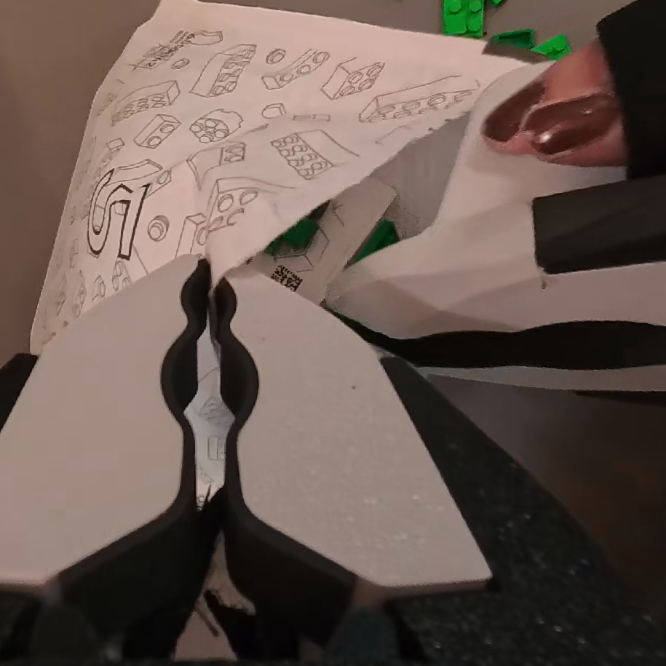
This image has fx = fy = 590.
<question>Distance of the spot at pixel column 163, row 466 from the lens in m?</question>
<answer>0.074 meters.</answer>
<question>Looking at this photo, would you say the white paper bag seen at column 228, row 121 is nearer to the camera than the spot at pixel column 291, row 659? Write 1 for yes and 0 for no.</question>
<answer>1</answer>
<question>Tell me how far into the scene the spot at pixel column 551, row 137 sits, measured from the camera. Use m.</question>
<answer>0.115 meters.</answer>
